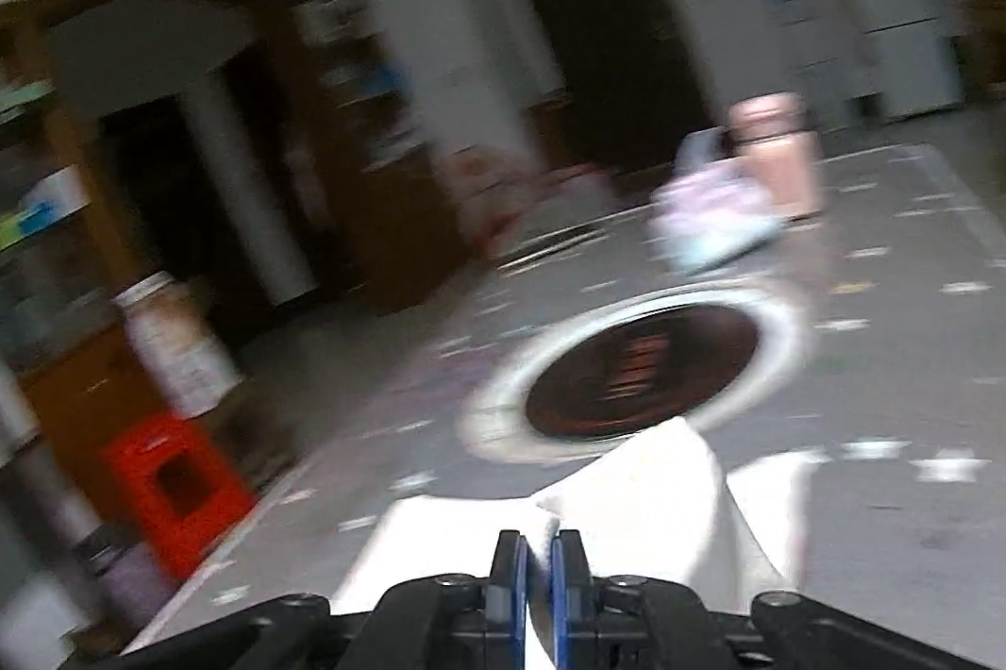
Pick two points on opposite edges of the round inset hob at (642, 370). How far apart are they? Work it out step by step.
Actual size ≈ 21.7 cm
Endpoints: (525, 415), (758, 327)
Size in pixels = √((758 − 525)² + (415 − 327)²) = 249 px
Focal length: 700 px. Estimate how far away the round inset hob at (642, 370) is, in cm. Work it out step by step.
Distance from the camera = focal length × actual size ÷ size in pixels = 700 × 21.7 ÷ 249 = 61.0 cm
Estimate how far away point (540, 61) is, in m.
4.676
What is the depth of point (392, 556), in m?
0.462
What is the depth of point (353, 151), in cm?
377.0
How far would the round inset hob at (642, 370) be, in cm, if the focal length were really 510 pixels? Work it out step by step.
Distance from the camera = focal length × actual size ÷ size in pixels = 510 × 21.7 ÷ 249 = 44.4 cm
